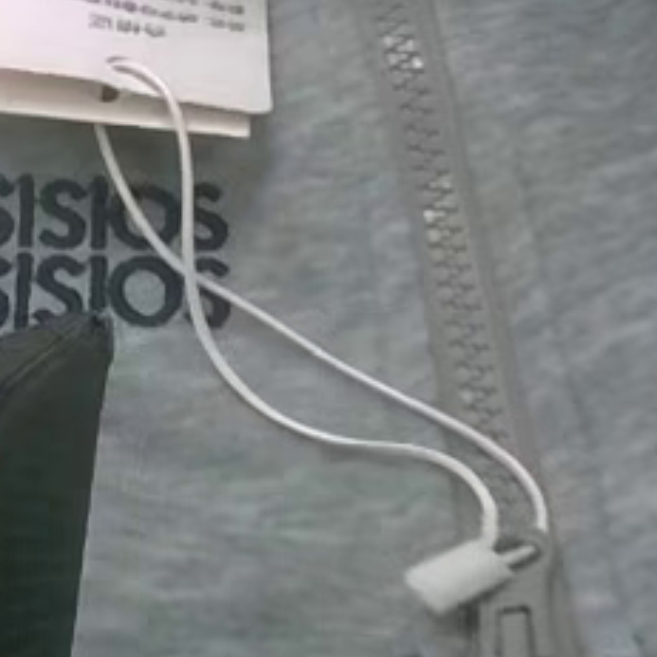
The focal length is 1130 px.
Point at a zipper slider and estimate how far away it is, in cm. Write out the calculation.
Location: (521, 647)
Endpoints: (476, 627), (558, 627)
Size in pixels = 558 - 476 = 82 px
Real size ≈ 1.0 cm
Distance = focal length * real size / size in pixels = 1130 * 1.0 / 82 = 13.8 cm
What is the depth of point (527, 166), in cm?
18.2
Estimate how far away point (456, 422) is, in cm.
16.4
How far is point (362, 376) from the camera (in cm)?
16.9
